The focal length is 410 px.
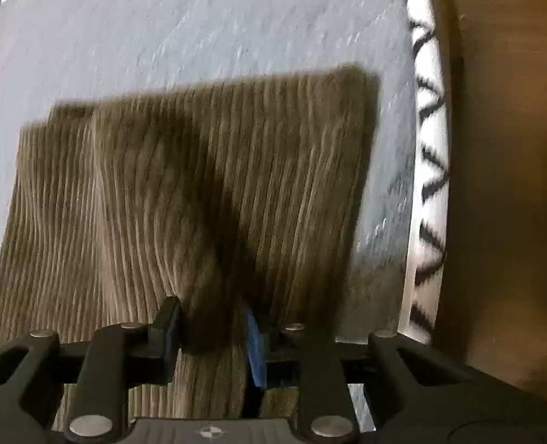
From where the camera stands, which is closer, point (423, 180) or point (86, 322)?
point (423, 180)

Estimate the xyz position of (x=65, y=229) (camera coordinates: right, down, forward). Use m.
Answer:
(-0.102, 0.004, 0.183)

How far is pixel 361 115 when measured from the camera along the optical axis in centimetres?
14.6

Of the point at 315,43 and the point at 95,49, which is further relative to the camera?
the point at 95,49

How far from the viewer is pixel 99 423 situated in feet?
0.180

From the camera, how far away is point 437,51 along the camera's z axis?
152 millimetres

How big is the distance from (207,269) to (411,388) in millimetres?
85

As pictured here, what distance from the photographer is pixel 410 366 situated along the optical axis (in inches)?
3.32

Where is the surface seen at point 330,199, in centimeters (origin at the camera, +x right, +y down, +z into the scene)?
(2.0, -0.8, 13.9)

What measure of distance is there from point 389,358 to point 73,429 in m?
0.064

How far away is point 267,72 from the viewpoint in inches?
7.49

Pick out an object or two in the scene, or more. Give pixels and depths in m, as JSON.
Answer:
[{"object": "grey felt-like mat", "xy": [162, 10], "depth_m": 0.242}]

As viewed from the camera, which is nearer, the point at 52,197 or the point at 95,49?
the point at 52,197

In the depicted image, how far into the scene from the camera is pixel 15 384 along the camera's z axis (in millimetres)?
60

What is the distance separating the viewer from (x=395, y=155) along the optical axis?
149 millimetres

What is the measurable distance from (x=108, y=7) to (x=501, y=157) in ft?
1.937

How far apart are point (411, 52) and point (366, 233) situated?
0.274ft

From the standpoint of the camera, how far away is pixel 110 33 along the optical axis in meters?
0.265
